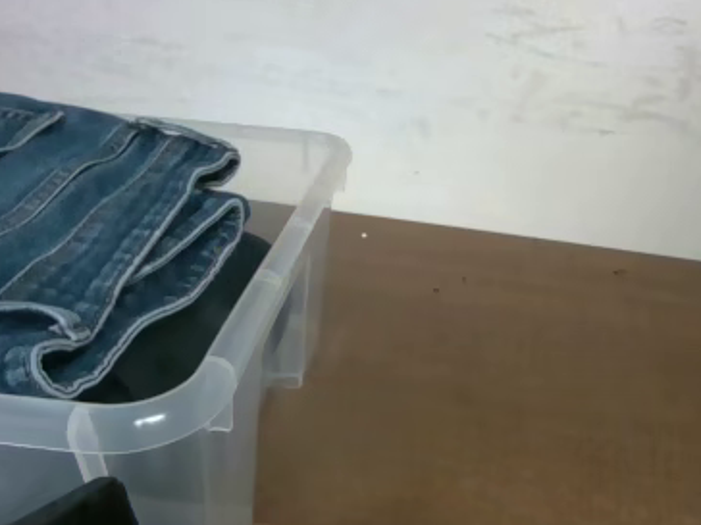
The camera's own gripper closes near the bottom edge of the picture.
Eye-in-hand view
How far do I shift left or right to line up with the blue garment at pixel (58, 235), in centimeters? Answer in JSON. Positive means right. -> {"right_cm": -17}
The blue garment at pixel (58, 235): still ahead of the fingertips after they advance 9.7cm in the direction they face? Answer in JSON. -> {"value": true}
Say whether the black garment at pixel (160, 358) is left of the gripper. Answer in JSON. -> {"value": true}
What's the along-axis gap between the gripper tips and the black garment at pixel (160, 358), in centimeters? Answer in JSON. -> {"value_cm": 15}
